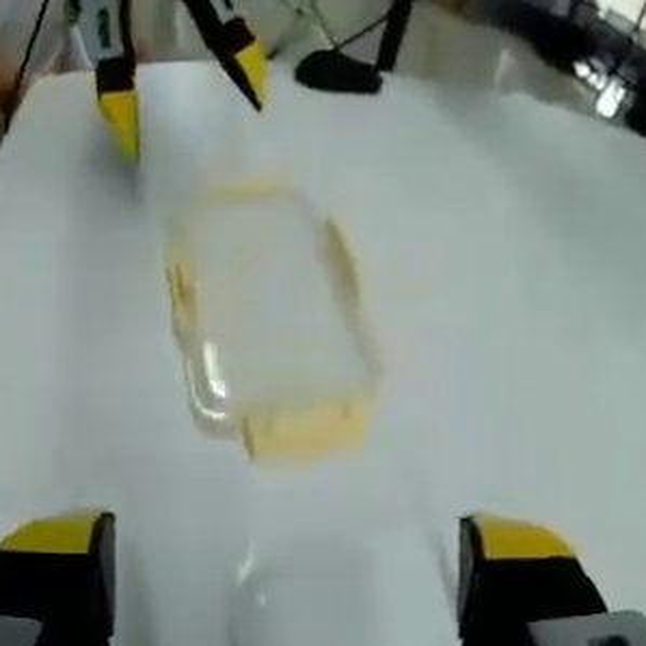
- lens-to-container distance: 10.5in
- the container_width: 4.5in
